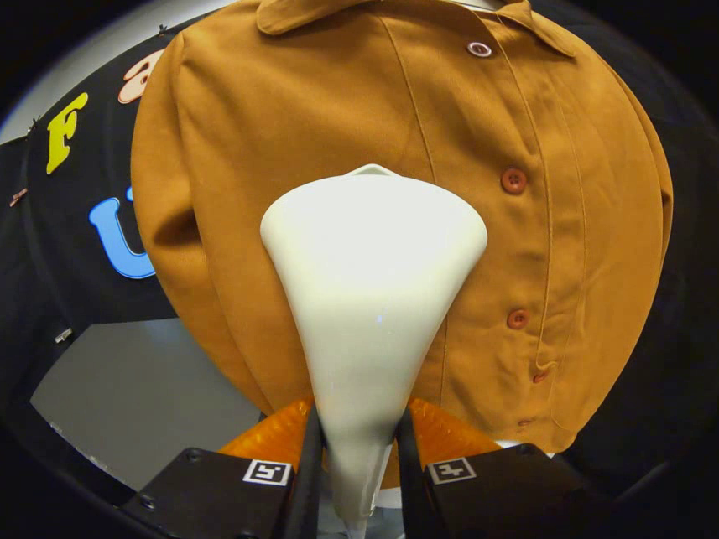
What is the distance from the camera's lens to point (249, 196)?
141mm

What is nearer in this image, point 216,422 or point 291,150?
point 291,150

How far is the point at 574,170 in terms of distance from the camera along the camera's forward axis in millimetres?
128

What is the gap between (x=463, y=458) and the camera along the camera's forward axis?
6.2 cm

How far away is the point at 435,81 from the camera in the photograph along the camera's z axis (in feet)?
0.380

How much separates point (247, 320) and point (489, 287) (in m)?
0.149

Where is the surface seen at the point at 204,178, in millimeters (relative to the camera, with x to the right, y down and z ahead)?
(-93, -64, 138)

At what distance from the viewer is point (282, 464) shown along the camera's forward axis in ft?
0.207

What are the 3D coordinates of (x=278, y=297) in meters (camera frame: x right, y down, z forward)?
(-0.047, 0.018, 0.154)

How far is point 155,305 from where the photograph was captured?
71.1cm

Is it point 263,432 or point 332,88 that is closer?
point 263,432

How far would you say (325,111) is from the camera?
125mm

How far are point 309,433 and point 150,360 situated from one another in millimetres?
317

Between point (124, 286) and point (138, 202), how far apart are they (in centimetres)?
82.8

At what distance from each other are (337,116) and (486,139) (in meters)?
0.082

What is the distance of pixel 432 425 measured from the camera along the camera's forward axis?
0.100 m

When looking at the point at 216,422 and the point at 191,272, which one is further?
the point at 216,422
